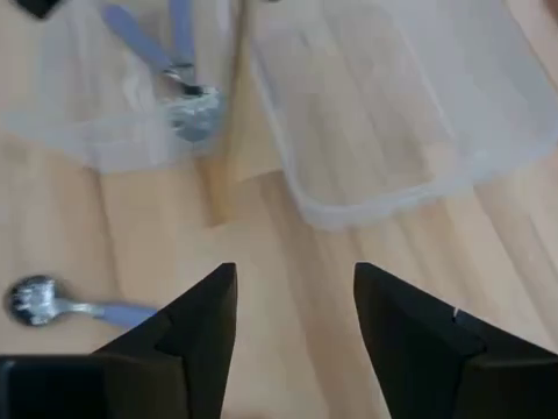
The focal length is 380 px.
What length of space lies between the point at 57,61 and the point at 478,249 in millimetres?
368

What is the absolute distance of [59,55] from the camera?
1.050 ft

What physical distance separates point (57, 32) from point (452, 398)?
1.304 ft

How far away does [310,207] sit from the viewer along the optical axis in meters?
0.270

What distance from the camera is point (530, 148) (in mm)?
276

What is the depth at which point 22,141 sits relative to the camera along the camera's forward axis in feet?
0.976

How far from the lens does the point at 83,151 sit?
0.958ft

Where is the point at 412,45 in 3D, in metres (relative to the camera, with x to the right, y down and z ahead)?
(0.106, -0.131, 0.304)

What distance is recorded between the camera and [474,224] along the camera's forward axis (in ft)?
0.861

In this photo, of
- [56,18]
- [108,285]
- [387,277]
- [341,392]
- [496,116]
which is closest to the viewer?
[387,277]

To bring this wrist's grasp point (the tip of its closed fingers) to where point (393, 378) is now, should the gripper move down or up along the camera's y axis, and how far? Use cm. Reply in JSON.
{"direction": "down", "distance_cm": 1.8}

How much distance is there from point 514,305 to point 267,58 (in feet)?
0.831

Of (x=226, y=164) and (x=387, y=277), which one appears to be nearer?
(x=387, y=277)

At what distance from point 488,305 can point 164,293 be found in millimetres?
216

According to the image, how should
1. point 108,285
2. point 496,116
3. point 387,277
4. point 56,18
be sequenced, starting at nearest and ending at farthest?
point 387,277 < point 108,285 < point 496,116 < point 56,18

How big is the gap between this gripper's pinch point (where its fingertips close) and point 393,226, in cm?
17.2

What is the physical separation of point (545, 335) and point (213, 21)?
13.34 inches

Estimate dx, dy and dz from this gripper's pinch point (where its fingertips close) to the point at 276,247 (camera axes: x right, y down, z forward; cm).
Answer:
(-0.9, 0.7, 15.5)

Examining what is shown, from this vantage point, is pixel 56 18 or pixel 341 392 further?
pixel 56 18

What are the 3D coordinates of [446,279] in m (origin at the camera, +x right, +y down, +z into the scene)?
(0.111, 0.047, 0.253)

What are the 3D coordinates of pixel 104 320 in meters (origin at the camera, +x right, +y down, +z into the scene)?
(-0.120, 0.076, 0.252)

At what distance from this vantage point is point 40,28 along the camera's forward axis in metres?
0.330

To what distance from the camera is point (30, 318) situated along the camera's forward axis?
253 millimetres

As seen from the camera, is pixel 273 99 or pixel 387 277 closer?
pixel 387 277

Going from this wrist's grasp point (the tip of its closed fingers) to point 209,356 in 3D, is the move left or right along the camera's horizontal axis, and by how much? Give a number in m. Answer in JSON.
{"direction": "left", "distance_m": 0.020}

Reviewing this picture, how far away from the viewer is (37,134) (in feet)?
0.980

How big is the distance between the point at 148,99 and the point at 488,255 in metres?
0.279
